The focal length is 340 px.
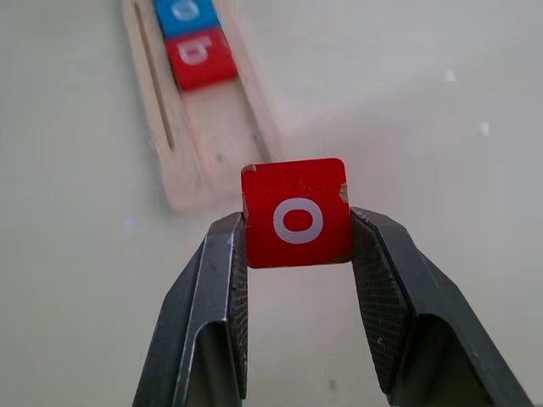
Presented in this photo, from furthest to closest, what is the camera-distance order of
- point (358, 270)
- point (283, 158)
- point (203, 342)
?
point (283, 158) > point (358, 270) > point (203, 342)

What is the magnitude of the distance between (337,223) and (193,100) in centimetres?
11.7

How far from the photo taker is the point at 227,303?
6.2 cm

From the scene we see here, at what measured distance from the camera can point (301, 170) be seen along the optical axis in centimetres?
10.1

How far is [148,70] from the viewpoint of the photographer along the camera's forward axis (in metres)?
0.183

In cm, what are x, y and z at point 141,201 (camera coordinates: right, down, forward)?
(-6.0, -0.1, 15.9)

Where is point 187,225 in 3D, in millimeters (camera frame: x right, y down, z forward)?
(-36, 10, 153)

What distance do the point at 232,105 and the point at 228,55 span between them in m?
0.029

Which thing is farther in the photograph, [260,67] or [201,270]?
[260,67]

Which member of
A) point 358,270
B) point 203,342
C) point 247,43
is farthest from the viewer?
point 247,43

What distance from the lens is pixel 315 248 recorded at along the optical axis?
9.6cm

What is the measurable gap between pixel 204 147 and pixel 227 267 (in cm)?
10.8

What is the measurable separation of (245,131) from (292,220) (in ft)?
0.280

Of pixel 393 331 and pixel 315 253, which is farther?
pixel 315 253

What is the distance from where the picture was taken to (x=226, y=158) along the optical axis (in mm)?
165

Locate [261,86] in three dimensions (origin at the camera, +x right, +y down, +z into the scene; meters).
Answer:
(-0.003, -0.064, 0.182)

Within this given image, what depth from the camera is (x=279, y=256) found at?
0.316 ft

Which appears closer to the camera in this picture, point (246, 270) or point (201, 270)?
point (201, 270)

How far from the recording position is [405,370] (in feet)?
0.212

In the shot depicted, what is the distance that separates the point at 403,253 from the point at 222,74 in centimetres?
14.4

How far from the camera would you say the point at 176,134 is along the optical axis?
168mm

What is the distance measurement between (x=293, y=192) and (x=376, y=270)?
1.37 inches

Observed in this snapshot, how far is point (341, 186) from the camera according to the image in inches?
3.88
